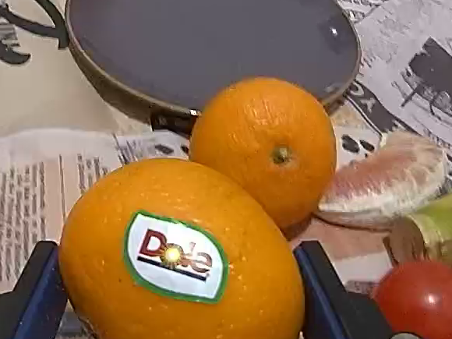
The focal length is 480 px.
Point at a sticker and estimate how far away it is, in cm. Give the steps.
Location: (181, 281)
Edges: (123, 245), (228, 273)
Size in the image = √((228 - 123)² + (273 - 245)²) = 109 px
Real size ≈ 2.0 cm
Depth = focal length · real size / size in the image = 480 · 2.0 / 109 = 8.8 cm
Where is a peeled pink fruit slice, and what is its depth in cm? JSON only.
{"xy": [387, 176], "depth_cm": 23.3}
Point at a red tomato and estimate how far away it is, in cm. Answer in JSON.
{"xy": [426, 305], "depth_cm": 15.7}
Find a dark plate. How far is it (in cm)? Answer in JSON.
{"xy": [212, 24], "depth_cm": 32.2}
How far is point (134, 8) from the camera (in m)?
0.319
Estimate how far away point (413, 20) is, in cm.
38.0
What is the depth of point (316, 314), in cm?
9.2
